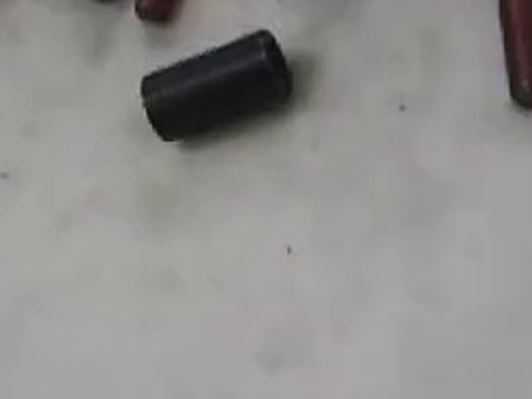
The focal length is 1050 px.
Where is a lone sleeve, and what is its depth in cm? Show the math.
Position in the image: (217, 84)
Endpoints: (147, 117), (287, 62)
Size in the image = √((287 − 147)² + (117 − 62)²) = 150 px
Real size ≈ 3.6 cm
Depth = focal length × real size ÷ size in the image = 1050 × 3.6 ÷ 150 = 25.2 cm
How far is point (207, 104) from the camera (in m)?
0.252
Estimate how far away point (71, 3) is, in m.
0.301
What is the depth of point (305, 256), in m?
0.242
